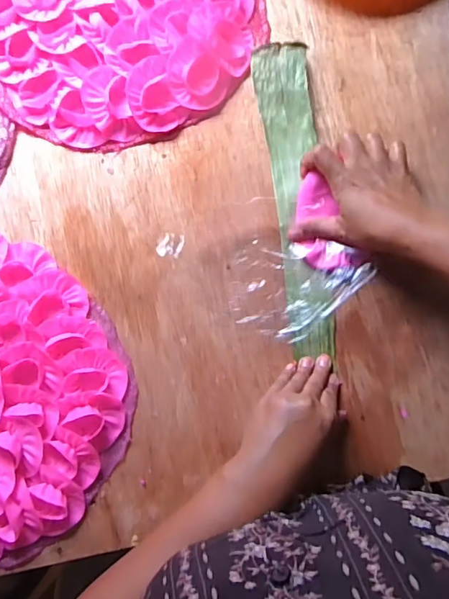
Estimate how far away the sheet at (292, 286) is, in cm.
51.1
